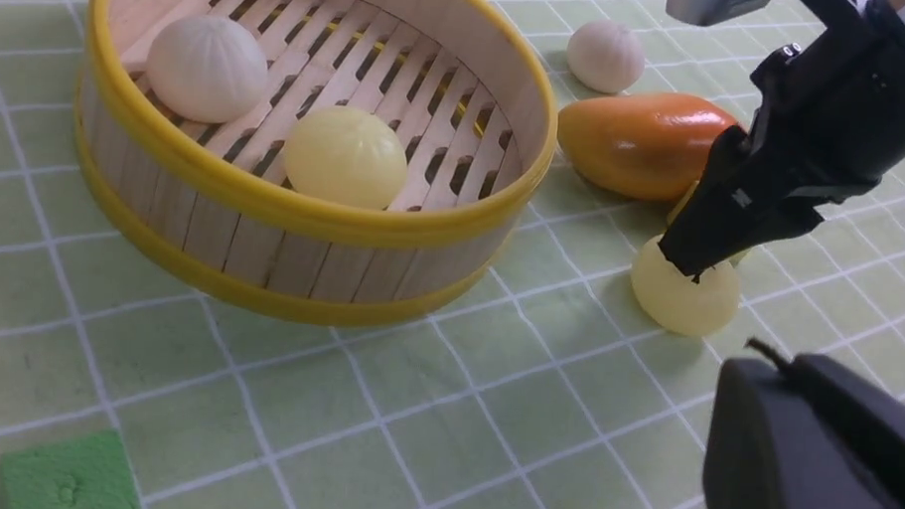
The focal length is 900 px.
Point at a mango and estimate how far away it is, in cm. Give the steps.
Location: (636, 137)
Endpoints: (647, 93), (647, 200)
Size in pixels = 200 - 93 = 107 px
Physical size ≈ 6.2 cm
Depth = focal length · physical size / size in pixels = 900 · 6.2 / 107 = 52.1 cm
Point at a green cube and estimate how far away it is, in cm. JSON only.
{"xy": [67, 488], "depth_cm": 26.7}
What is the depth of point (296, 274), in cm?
36.3
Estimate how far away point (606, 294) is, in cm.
46.9
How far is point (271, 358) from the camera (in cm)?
36.5
